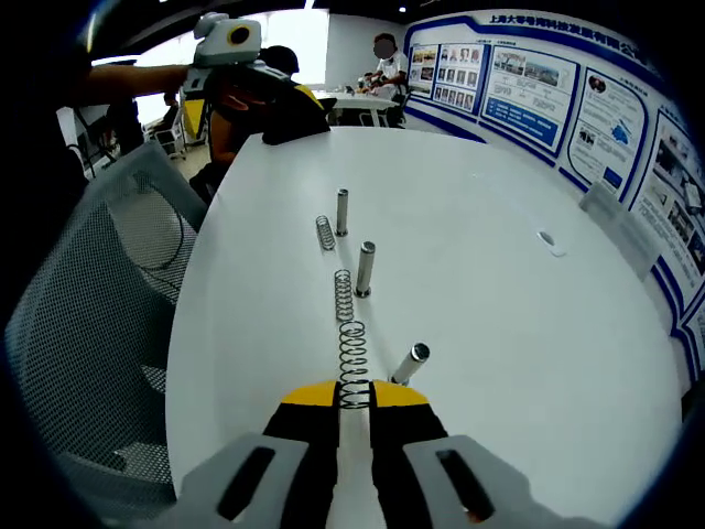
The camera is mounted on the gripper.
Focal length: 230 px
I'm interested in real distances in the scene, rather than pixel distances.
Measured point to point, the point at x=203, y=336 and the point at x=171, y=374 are fifty millimetres apart.
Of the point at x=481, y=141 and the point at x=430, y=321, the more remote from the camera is the point at x=481, y=141.
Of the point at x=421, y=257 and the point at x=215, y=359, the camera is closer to the point at x=215, y=359.
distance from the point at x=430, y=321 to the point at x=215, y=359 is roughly one hundred ninety-five millimetres
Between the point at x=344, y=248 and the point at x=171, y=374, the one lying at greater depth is the point at x=344, y=248.
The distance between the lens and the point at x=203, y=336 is one hundred seventy-three millimetres.
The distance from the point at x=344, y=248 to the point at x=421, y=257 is ninety-one millimetres.
